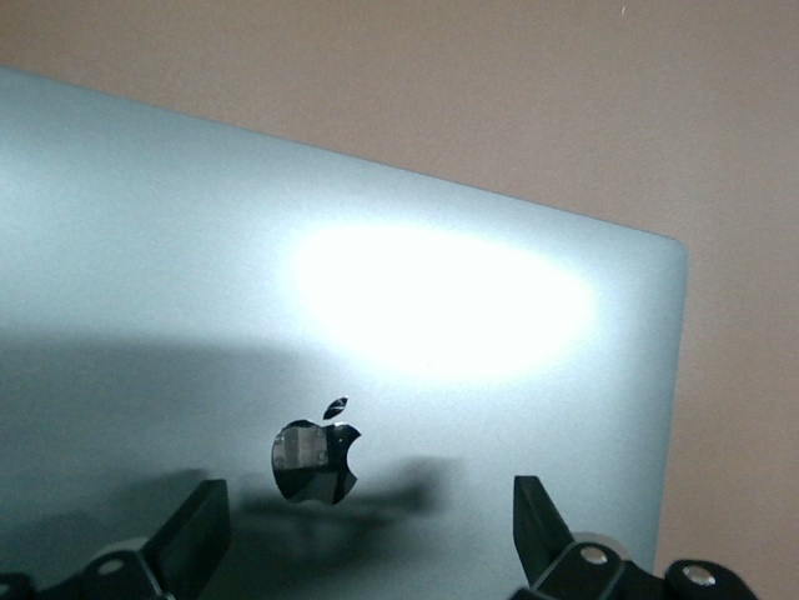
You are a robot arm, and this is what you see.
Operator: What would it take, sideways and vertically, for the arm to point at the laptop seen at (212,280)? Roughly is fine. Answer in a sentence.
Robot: The move is 5 cm to the left and 7 cm up.
